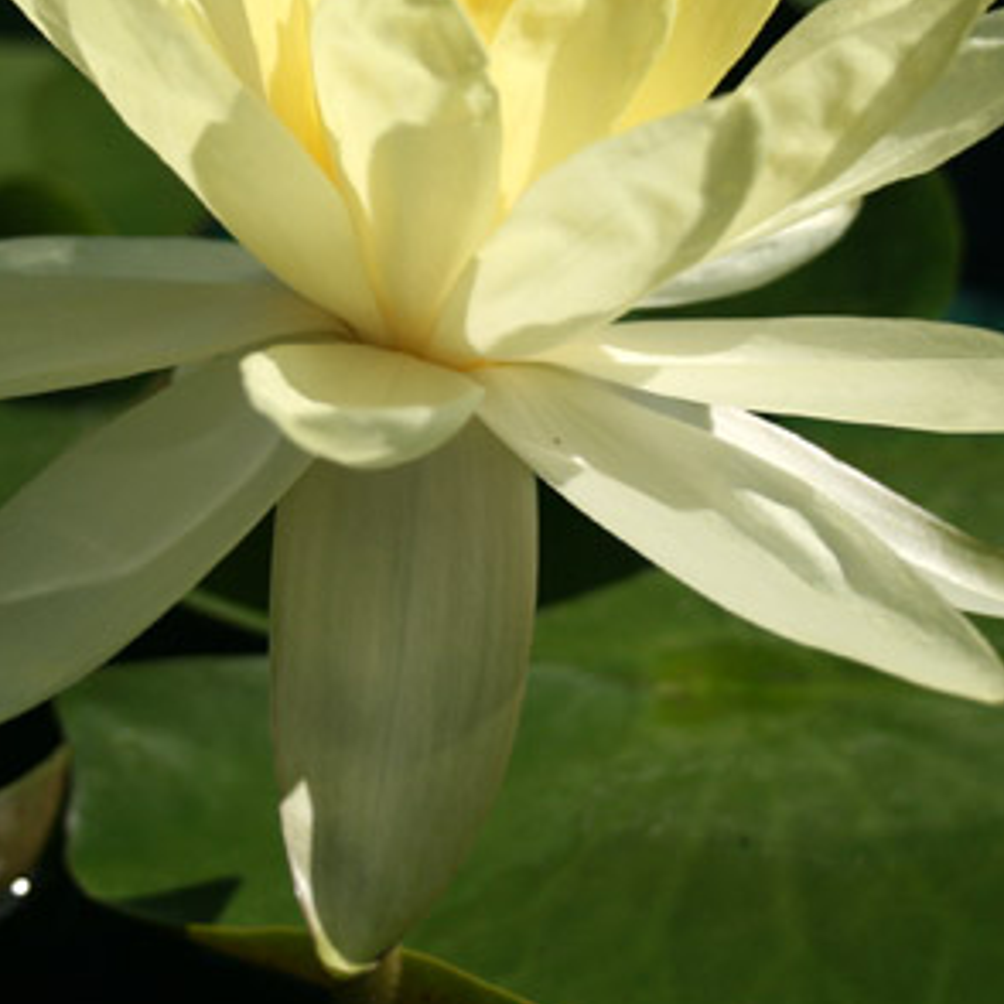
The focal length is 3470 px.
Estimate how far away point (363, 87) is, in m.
0.27
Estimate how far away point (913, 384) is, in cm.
28.1
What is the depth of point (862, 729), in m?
0.32
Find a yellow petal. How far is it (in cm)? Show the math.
Location: (394, 677)
Opposite edges: (353, 971), (455, 438)
Span in the image = sqrt((455 - 353)^2 + (971 - 438)^2) = 543 px
Actual span: about 4.3 cm
Distance from the camera = focal length * actual span / span in the image = 3470 * 4.3 / 543 = 27.5 cm
